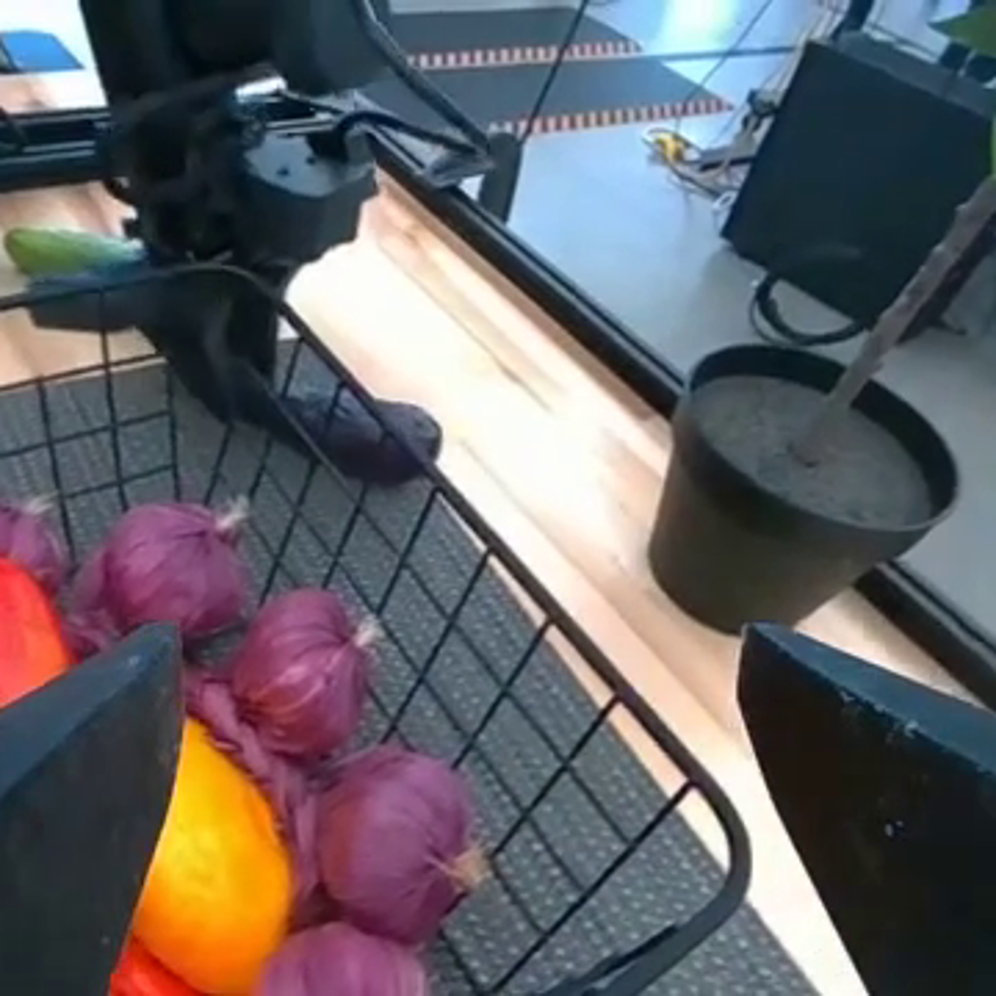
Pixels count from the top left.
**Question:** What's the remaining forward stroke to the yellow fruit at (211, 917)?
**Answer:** 96 mm

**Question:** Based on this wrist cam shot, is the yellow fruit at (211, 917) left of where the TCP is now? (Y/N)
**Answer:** Y

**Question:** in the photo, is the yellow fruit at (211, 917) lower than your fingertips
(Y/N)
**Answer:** Y

